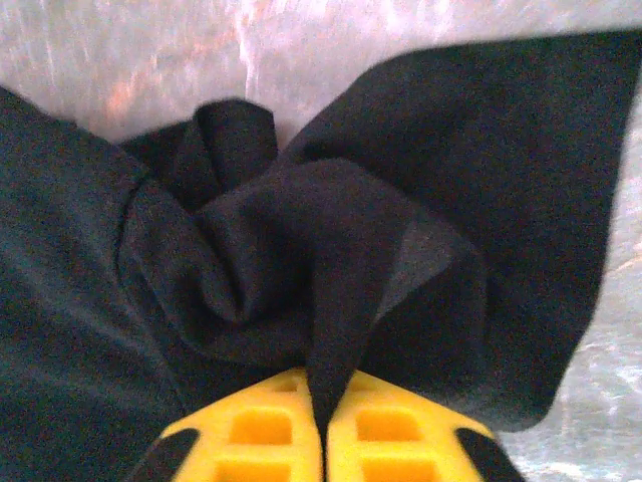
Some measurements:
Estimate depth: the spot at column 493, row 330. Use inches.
The spot at column 493, row 330 sits about 4.5 inches away.

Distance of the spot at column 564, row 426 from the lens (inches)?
Looks like 4.6 inches.

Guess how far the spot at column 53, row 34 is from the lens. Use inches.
Somewhere near 6.7 inches.

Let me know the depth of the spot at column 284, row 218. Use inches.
4.3 inches from the camera.

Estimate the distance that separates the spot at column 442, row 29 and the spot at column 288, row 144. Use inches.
About 2.4 inches apart.

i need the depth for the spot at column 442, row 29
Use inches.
4.8 inches.

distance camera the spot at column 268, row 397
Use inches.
It's roughly 2.9 inches from the lens.

